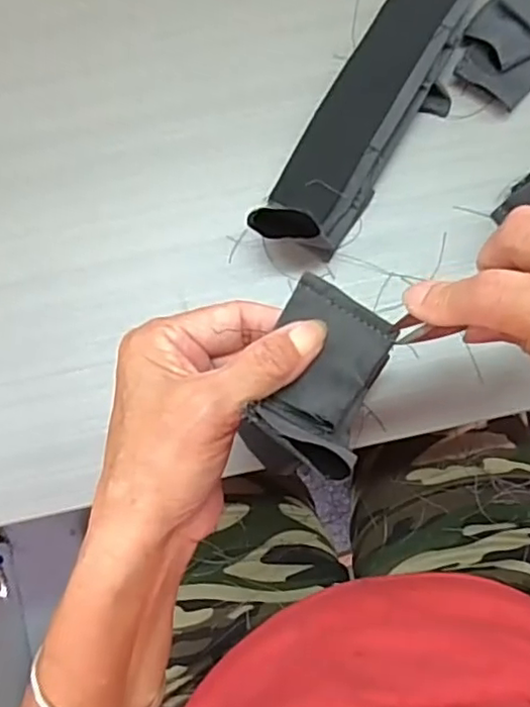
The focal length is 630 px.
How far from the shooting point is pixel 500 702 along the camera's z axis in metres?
0.27

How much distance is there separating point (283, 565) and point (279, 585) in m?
0.02

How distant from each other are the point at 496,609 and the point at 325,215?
0.26 metres

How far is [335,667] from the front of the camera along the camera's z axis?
1.038 feet

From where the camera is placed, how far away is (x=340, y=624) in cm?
35.8

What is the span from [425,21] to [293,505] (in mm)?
348

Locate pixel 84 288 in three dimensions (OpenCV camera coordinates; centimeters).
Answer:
(-11.0, -3.7, 41.3)

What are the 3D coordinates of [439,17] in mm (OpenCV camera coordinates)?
(104, -193, 384)

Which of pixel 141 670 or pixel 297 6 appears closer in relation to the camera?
pixel 141 670

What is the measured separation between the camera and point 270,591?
1.458 ft

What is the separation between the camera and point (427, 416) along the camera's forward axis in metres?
0.38

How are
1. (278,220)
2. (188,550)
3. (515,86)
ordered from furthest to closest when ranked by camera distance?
(515,86), (278,220), (188,550)

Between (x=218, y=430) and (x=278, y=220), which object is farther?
(x=278, y=220)

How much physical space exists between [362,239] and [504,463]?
0.21 m

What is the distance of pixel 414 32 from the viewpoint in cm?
38.6

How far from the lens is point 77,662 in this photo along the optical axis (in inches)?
9.64

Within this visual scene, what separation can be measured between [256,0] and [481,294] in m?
0.30

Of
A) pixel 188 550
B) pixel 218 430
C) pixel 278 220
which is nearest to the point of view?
pixel 218 430

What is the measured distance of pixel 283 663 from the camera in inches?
13.38

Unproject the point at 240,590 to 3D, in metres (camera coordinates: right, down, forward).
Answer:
(-0.017, 0.172, 0.442)

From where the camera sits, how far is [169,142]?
0.42 meters

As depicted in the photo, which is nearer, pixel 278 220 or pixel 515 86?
pixel 278 220

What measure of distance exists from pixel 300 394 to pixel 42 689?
158mm
